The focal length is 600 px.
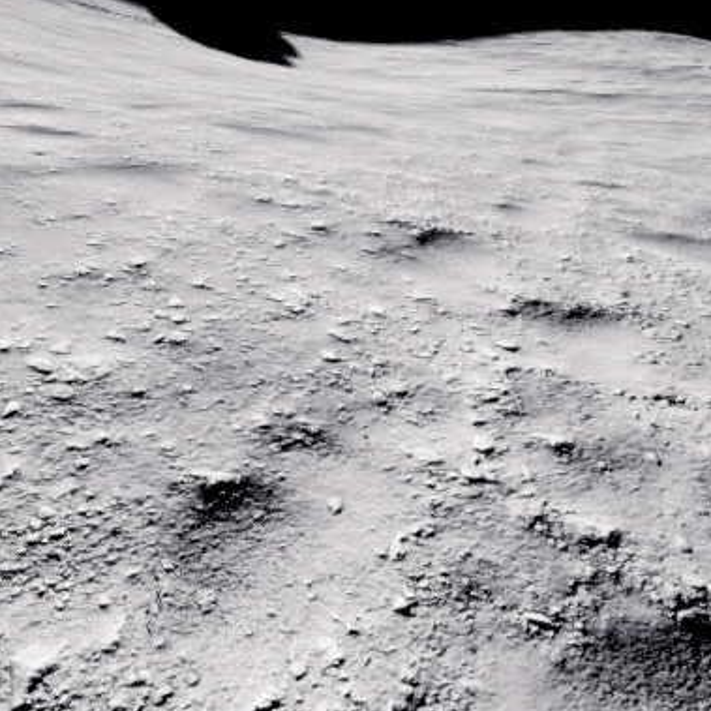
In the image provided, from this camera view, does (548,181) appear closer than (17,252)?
No

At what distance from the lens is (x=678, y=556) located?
2.09 metres

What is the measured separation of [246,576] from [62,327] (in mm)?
1304

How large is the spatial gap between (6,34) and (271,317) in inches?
425

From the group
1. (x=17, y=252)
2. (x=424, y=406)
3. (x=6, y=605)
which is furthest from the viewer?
(x=17, y=252)

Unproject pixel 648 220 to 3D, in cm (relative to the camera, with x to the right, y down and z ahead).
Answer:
(261, -126, 559)

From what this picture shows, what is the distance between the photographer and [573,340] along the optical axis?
10.6ft

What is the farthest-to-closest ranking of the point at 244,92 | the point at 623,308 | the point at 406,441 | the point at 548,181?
the point at 244,92
the point at 548,181
the point at 623,308
the point at 406,441

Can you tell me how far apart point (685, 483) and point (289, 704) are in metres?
1.69

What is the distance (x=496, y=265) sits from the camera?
13.0 ft

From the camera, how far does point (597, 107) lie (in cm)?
1597

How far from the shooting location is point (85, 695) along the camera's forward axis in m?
1.34

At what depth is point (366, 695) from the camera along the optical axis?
1.50 m

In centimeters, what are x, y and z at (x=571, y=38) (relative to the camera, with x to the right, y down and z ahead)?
(1139, -1695, 3118)

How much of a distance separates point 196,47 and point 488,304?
53.5 feet

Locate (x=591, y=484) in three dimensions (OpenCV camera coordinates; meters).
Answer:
(0.82, 0.43, 2.29)

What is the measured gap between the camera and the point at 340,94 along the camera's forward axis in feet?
36.1

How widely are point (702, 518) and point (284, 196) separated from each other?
3.07 metres

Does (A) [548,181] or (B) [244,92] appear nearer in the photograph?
(A) [548,181]

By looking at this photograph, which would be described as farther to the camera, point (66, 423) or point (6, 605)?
point (66, 423)

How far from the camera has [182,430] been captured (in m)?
2.04

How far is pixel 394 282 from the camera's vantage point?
340cm

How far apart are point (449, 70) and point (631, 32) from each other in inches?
843
